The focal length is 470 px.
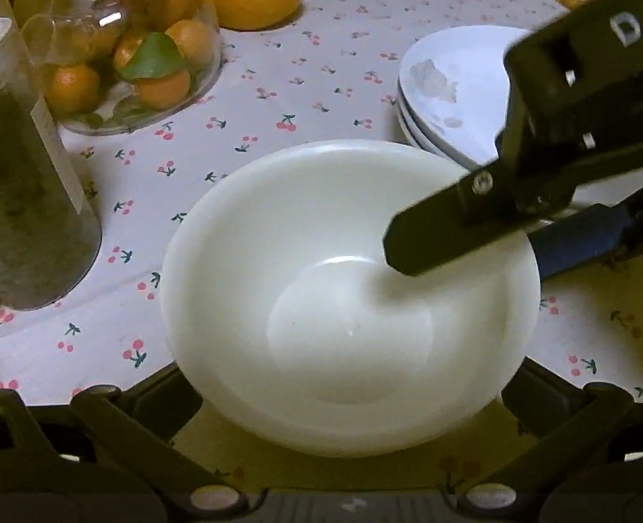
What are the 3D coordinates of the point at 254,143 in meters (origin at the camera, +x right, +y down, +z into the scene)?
(-0.039, -0.067, 0.261)

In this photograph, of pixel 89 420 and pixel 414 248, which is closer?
pixel 89 420

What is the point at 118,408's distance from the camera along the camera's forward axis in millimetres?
93

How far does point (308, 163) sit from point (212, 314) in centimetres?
6.5

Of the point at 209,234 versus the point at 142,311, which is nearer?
the point at 209,234

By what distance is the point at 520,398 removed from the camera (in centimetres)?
11.0

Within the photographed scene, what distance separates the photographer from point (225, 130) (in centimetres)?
27.0

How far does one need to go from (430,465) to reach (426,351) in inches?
1.67

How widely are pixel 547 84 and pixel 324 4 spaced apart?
0.422 meters

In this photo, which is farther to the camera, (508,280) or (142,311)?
(142,311)

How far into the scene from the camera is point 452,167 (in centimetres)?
16.2

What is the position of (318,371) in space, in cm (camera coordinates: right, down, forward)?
(-0.1, 3.6, 14.9)

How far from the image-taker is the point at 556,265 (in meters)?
0.145

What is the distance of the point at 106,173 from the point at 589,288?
26.6cm

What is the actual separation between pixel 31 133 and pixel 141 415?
0.126 m

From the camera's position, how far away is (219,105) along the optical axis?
28.5cm

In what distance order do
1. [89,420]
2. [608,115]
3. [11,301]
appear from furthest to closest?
[11,301], [89,420], [608,115]

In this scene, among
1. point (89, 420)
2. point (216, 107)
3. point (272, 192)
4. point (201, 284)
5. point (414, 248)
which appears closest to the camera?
point (89, 420)

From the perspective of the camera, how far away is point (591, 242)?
0.457 feet

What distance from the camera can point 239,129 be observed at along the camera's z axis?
270mm

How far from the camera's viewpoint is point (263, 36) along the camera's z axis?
355 millimetres

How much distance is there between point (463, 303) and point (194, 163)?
0.564 feet

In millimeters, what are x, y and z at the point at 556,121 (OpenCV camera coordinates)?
(34, -20, 59)
